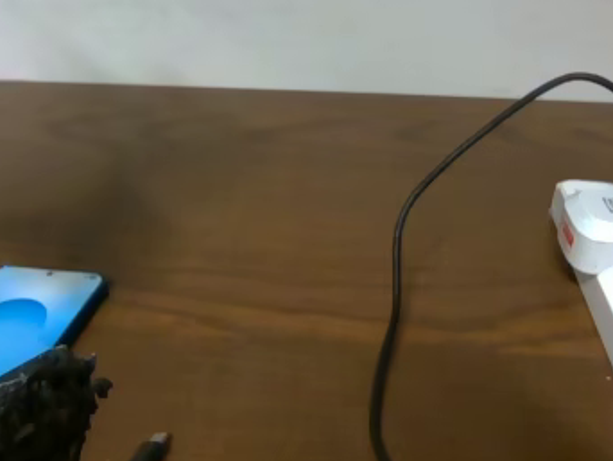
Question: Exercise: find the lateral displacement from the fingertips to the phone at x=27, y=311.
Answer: 7.4 inches left

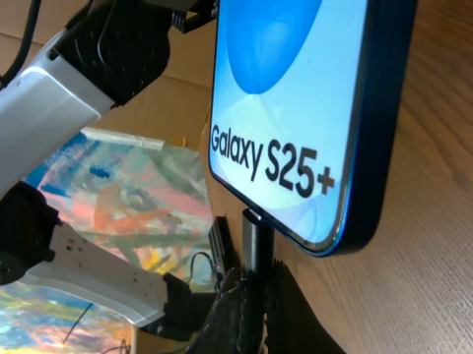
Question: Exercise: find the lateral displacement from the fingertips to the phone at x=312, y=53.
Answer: 0.5 inches right

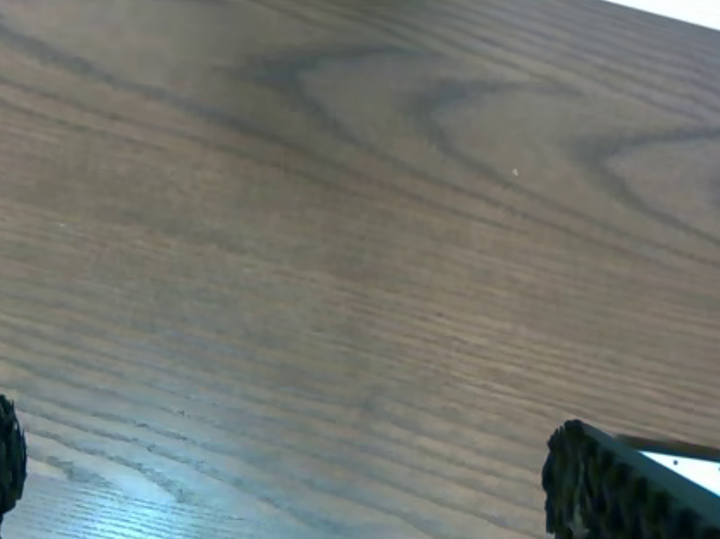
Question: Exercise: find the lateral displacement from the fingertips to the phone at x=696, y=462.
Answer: 9.5 inches right

